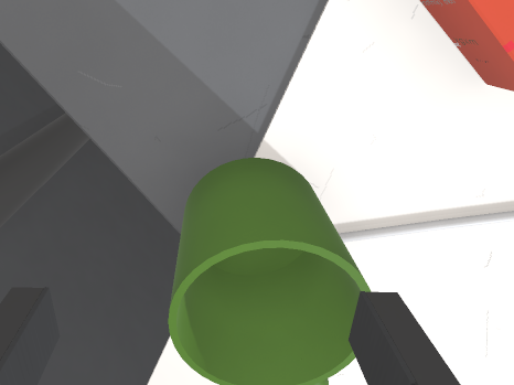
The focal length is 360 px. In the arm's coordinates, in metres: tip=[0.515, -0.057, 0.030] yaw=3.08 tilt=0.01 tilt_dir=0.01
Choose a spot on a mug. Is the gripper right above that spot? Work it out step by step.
Mug: at (263, 290)
Going straight down, the gripper lands at: (209, 165)
Gap right in the image ≈ 0.031 m
Gap up in the image ≈ -0.066 m
Image right, in the arm's axes = (cos(yaw), sin(yaw)) = (cos(3.08), sin(3.08)) = (-0.998, 0.062)
Image up, in the arm's axes = (-sin(yaw), cos(yaw)) = (-0.062, -0.998)
Move = gap right × image right + gap up × image up = 0.031 × (-0.998, 0.062) + (-0.066) × (-0.062, -0.998) = (-0.027, 0.068) m
Target = tip + move = (0.515, -0.057) + (-0.027, 0.068) = (0.488, 0.011) m
Length of the move = √((-0.027)² + 0.068²) = 0.073 m
Lined up (within 0.02 m)? 0.073 ≥ 0.02, so no
